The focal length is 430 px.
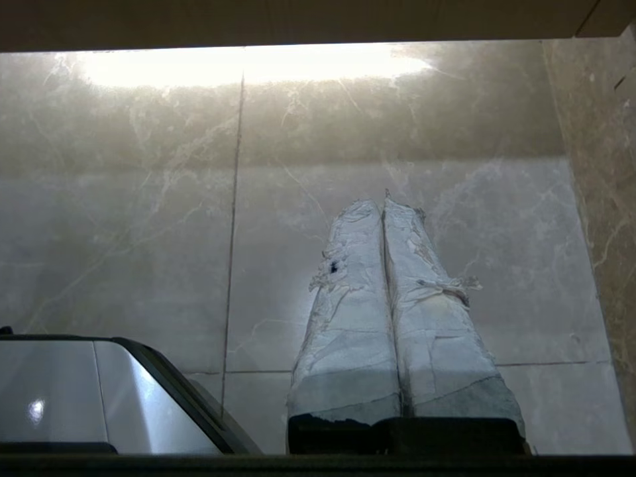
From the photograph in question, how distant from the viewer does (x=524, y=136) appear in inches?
28.02

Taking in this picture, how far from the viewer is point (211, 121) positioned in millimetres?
769

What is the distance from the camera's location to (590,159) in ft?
2.060

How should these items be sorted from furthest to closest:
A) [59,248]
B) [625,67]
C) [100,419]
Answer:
[59,248]
[625,67]
[100,419]

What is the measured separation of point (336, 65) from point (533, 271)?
0.505 meters

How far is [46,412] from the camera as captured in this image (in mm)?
386

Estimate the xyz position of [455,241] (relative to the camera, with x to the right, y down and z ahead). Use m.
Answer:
(0.219, 0.005, 0.660)

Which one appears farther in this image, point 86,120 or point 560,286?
point 86,120

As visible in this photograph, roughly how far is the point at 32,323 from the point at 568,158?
903 mm

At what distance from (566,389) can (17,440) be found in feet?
2.142

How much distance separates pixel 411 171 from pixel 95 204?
0.536 m

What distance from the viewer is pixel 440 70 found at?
774mm

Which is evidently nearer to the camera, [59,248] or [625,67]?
[625,67]

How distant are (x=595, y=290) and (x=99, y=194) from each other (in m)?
0.820

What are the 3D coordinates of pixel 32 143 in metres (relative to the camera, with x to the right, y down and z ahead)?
(-0.510, -0.170, 0.780)

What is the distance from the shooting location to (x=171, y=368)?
0.430 meters

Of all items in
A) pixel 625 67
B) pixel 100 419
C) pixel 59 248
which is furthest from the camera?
pixel 59 248

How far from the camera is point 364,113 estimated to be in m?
0.752

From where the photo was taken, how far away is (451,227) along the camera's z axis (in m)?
0.668

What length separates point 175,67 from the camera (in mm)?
813

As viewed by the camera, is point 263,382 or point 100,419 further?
point 263,382

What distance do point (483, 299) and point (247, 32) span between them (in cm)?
50.0

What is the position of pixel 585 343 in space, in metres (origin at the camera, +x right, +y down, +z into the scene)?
(0.397, 0.156, 0.598)
